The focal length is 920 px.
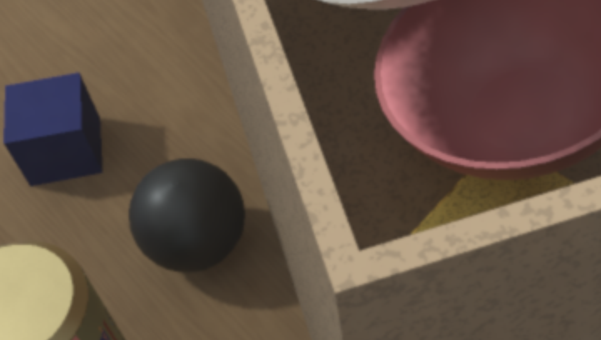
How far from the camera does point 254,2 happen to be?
0.271 m

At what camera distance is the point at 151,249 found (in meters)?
0.443

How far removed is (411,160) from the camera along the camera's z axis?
19.60 inches

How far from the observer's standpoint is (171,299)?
0.468 metres
